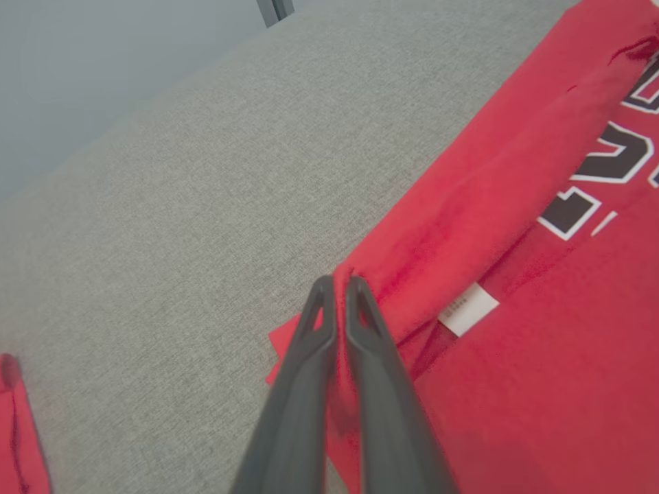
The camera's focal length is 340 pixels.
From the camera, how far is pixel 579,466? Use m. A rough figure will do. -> The depth is 0.11 metres.
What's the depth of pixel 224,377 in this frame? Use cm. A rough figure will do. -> Pixel 224,377 sits about 16 centimetres away.
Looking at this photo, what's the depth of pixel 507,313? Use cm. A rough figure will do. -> Roughly 14 centimetres.
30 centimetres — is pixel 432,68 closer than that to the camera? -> yep
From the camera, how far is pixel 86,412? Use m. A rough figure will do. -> Looks like 0.17 metres.
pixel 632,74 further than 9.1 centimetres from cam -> yep
